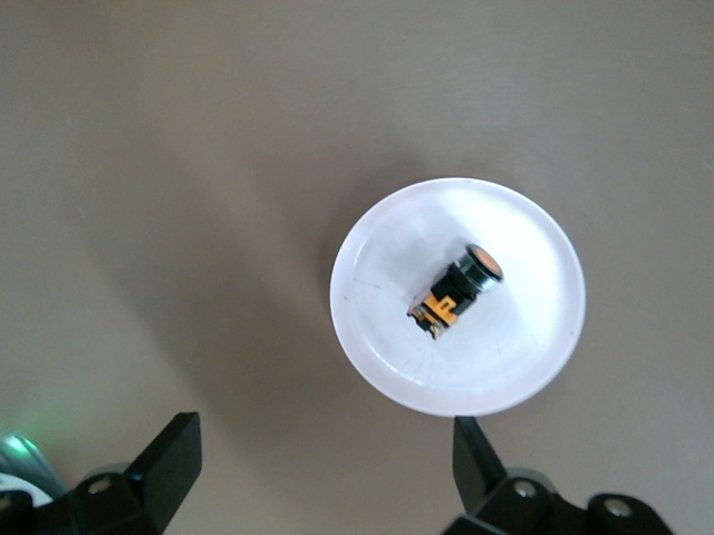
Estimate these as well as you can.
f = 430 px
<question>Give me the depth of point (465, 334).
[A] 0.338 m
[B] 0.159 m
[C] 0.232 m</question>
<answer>A</answer>
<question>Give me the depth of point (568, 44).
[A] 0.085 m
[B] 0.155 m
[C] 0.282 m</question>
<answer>C</answer>
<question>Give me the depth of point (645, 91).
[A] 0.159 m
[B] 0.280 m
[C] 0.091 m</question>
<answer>B</answer>
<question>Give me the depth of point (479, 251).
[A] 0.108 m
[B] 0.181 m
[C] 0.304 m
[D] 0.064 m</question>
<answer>C</answer>
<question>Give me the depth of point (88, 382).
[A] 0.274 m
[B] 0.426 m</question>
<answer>B</answer>
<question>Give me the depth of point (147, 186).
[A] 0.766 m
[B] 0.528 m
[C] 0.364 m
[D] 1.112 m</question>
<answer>C</answer>
